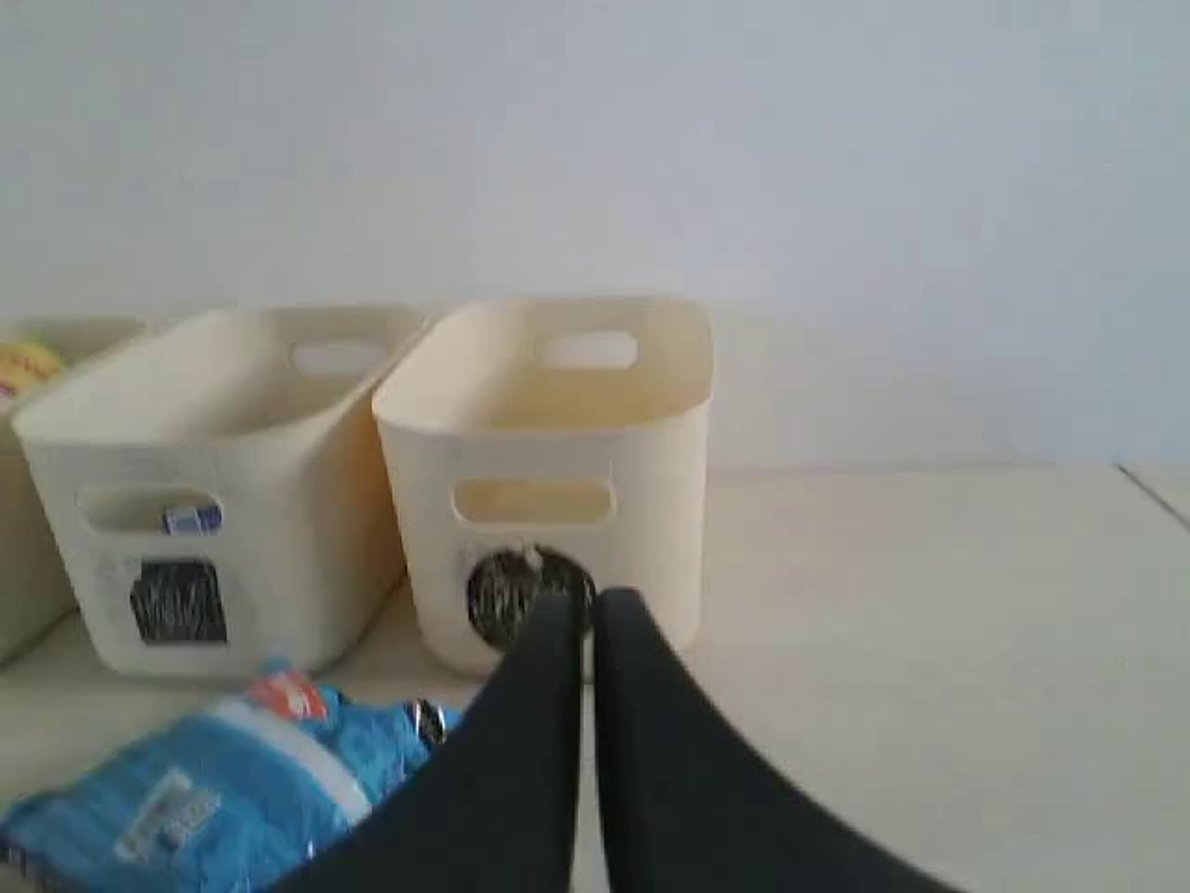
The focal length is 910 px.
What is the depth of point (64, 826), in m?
0.364
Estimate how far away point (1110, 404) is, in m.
0.669
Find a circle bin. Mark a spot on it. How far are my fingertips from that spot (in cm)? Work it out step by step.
Where the fingertips would meet: pixel (588, 651), depth ≈ 12.0 cm
Circle bin: pixel (571, 497), depth ≈ 50.0 cm
Forward = object depth - fingertip depth = 50.0 - 12.0 = 38.0 cm
Right of the fingertips ≈ -1.1 cm
Down from the fingertips ≈ 1.7 cm
Distance = sqrt(forward^2 + right^2 + down^2) = sqrt(38.0^2 + (-1.1)^2 + 1.7^2) = 38.1 cm
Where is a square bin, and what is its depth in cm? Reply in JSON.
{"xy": [34, 586], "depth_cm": 54.9}
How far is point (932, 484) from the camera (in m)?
0.681
